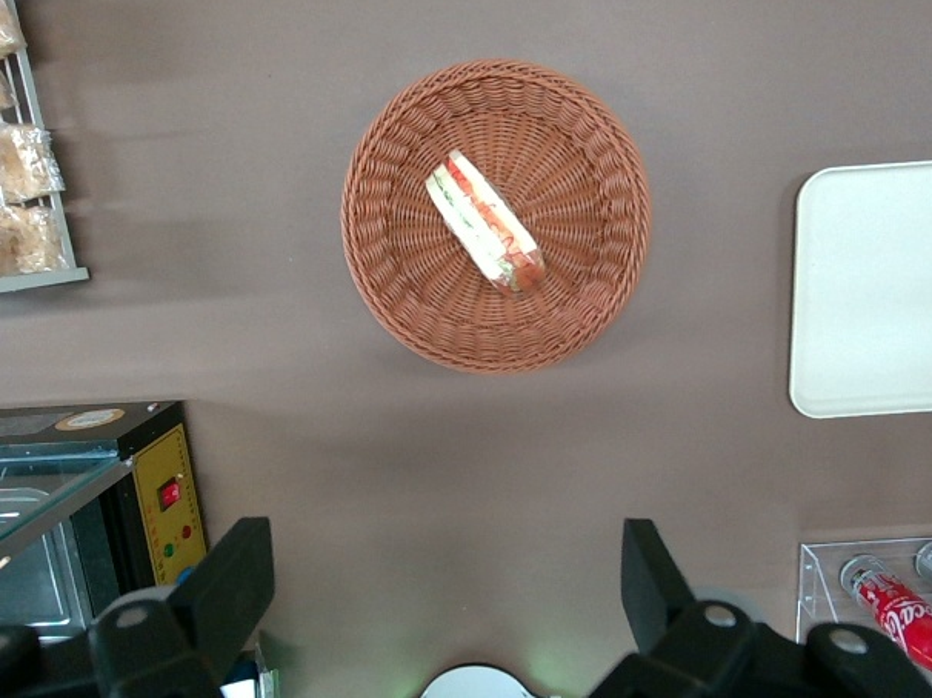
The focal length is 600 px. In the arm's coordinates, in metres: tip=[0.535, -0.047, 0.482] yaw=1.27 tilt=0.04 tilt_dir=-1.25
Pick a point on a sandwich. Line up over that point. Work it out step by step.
Sandwich: at (485, 222)
Where the gripper would land: (495, 303)
Error right in the picture ≈ -0.006 m
Error up in the picture ≈ 0.084 m
Picture right, in the arm's axes = (cos(yaw), sin(yaw)) = (cos(1.27), sin(1.27)) = (0.296, 0.955)
Picture up, in the arm's axes = (-sin(yaw), cos(yaw)) = (-0.955, 0.296)
Move = error right × picture right + error up × picture up = -0.006 × (0.296, 0.955) + 0.084 × (-0.955, 0.296) = (-0.082, 0.019) m
Goal = tip + move = (0.535, -0.047) + (-0.082, 0.019) = (0.453, -0.028) m
Length of the move = √((-0.082)² + 0.019²) = 0.084 m
Lined up before the move (within 0.02 m)? 0.084 ≥ 0.02, so no
